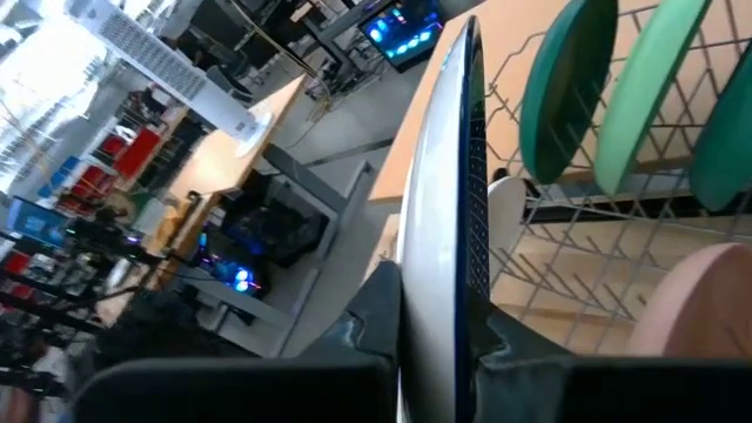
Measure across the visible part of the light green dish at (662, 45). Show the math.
Real span ≈ 4.1 cm
Opposite edges: (619, 78), (663, 99)
Span in the image = sqrt((663 - 619)^2 + (99 - 78)^2) = 49 px
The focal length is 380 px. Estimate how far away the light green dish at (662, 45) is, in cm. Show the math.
Distance = focal length * real span / span in the image = 380 * 4.1 / 49 = 31.8 cm
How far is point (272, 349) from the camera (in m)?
2.119
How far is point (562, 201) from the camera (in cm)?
59.0
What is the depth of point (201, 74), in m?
1.729
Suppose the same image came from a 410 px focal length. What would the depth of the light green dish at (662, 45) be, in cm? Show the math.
Distance = focal length * real span / span in the image = 410 * 4.1 / 49 = 34.3 cm
